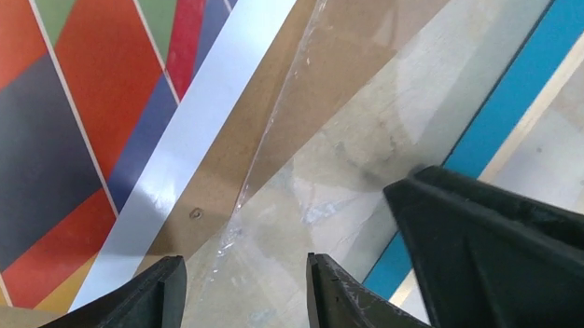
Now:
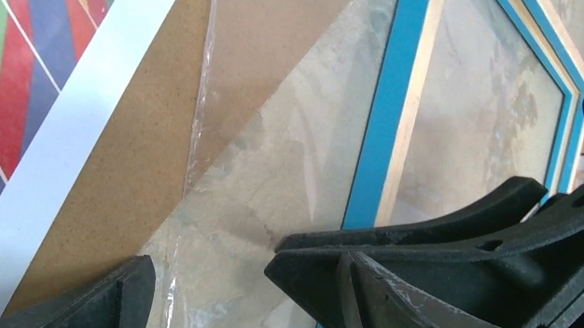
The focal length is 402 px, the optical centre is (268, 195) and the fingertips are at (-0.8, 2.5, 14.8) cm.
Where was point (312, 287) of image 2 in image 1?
[420, 223]
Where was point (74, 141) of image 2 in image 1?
[237, 63]
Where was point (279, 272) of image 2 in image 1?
[395, 196]
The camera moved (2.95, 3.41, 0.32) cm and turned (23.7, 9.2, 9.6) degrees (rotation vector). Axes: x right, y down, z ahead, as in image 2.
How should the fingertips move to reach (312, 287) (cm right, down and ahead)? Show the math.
Same point in image 1: (420, 223)
Lens distortion: small
Corrected for the turn = (420, 223) rotated by (-23.7, -9.2, -9.6) degrees = (379, 376)
Shift in y = 376 - 287 = 89 px
Pixels from centre = 376 - 195 = 181 px
Depth = (focal length * move down - pixels from centre * move ahead) / shift = (402 * 3.41 - 181 * 0.32) / 89 = (1370.82 - 57.92) / 89 = 1312.9 / 89 = 14.8 cm
Right of the camera = (x - centre x) * depth / focal length = (312 - 268) * 14.8 / 402 = 1.6 cm
Down from the camera = (y - centre y) * depth / focal length = (287 - 195) * 14.8 / 402 = 3.4 cm
Offset = (right, down, depth) - fingertips = (1.6, 3.4, 14.8) - (-0.8, 2.5, 14.8) = (2.4, 0.9, 0.0) cm
Between the fingers? maybe
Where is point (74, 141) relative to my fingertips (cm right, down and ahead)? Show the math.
Same point in image 1: (237, 63)
Lens distortion: small
Corrected for the turn = (237, 63) rotated by (-23.7, -9.2, -9.6) degrees = (165, 245)
Shift in y = 245 - 141 = 104 px
Pixels from centre = 245 - 195 = 50 px
Depth = (focal length * move down - pixels from centre * move ahead) / shift = (402 * 3.41 - 50 * 0.32) / 104 = (1370.82 - 16) / 104 = 1354.82 / 104 = 13.0 cm
Right of the camera = (x - centre x) * depth / focal length = (74 - 268) * 13.0 / 402 = -6.3 cm
Down from the camera = (y - centre y) * depth / focal length = (141 - 195) * 13.0 / 402 = -1.7 cm
Offset = (right, down, depth) - fingertips = (-6.3, -1.7, 13.0) - (-0.8, 2.5, 14.8) = (-5.5, -4.2, -1.8) cm
Between the fingers? no
